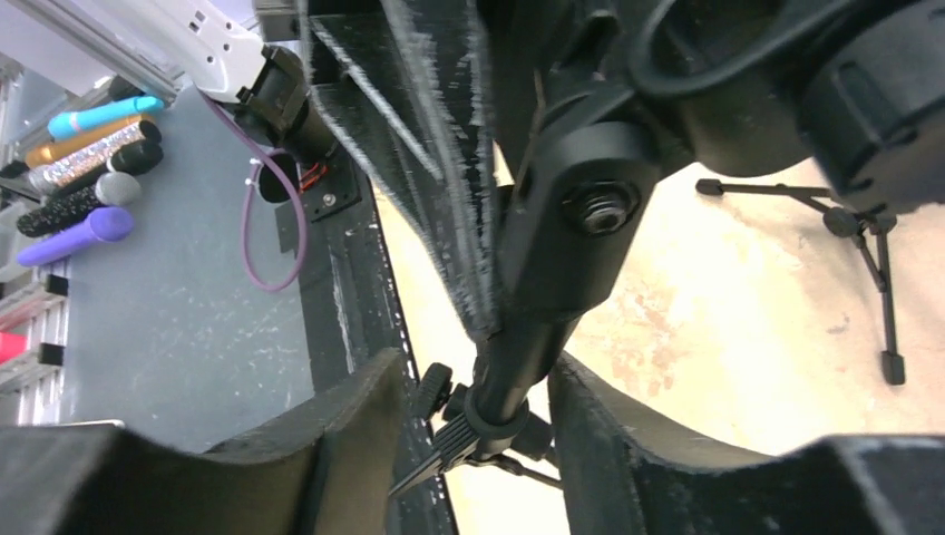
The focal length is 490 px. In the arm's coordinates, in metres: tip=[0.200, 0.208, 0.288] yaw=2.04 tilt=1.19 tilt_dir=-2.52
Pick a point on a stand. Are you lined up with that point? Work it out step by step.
Stand: at (848, 225)
Spot straight below the gripper: (601, 416)
Error right in the picture ≈ 0.180 m
Error up in the picture ≈ 0.113 m
Picture right, in the arm's axes = (cos(yaw), sin(yaw)) = (cos(2.04), sin(2.04)) = (-0.452, 0.892)
Picture up, in the arm's axes = (-sin(yaw), cos(yaw)) = (-0.892, -0.452)
Move = error right × picture right + error up × picture up = 0.180 × (-0.452, 0.892) + 0.113 × (-0.892, -0.452) = (-0.182, 0.109) m
New position = tip + move = (0.200, 0.208) + (-0.182, 0.109) = (0.018, 0.317) m
Length of the move = √((-0.182)² + 0.109²) = 0.212 m
Lined up (within 0.02 m)? 0.212 ≥ 0.02, so no
